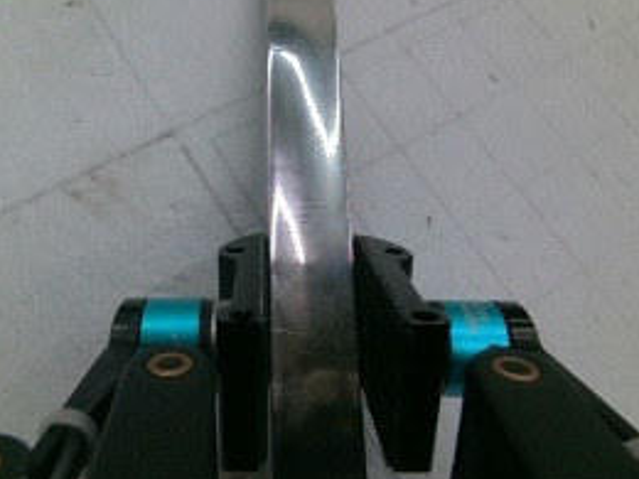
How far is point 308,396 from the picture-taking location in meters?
0.085

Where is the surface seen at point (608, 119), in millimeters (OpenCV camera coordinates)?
(75, -31, 150)

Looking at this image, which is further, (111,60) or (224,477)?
(111,60)

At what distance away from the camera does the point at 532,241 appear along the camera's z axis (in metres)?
0.131

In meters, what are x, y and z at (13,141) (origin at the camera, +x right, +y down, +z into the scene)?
(-0.071, -0.023, 0.116)

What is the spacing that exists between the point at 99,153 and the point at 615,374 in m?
0.125

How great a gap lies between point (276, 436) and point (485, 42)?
121mm

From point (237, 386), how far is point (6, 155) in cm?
8.3

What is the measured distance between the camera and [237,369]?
0.072m

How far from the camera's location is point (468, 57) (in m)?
0.149

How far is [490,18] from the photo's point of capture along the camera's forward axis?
156 millimetres

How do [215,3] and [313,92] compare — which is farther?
[215,3]

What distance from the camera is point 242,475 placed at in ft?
0.302

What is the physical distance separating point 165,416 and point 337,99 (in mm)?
83

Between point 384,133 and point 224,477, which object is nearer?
point 224,477

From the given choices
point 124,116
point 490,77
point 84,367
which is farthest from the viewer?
point 490,77

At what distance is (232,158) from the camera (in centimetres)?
12.5

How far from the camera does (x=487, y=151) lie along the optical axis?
0.139 metres

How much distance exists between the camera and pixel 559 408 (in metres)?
0.063

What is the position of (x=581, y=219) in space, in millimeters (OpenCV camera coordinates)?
(62, -5, 136)

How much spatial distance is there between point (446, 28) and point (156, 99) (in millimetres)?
81

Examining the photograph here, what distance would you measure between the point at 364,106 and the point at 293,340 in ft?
0.234

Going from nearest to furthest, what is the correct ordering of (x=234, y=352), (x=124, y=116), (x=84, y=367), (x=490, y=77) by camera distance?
(x=234, y=352) → (x=84, y=367) → (x=124, y=116) → (x=490, y=77)
